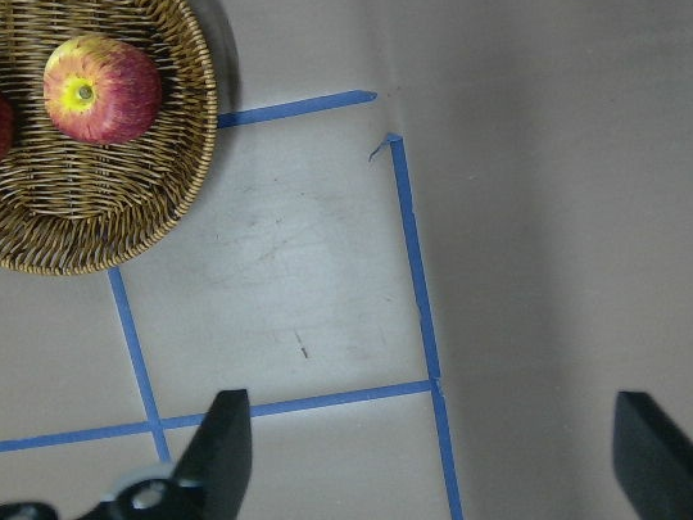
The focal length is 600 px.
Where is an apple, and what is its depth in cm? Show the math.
Location: (103, 82)
Edge pixels: (102, 36), (102, 144)
Span in pixels = 144 − 36 = 108 px
True span ≈ 6.9 cm
Distance from the camera = focal length × true span / span in pixels = 600 × 6.9 / 108 = 38.3 cm
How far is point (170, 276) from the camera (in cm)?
47.3
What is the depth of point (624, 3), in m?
0.42
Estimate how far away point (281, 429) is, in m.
0.50
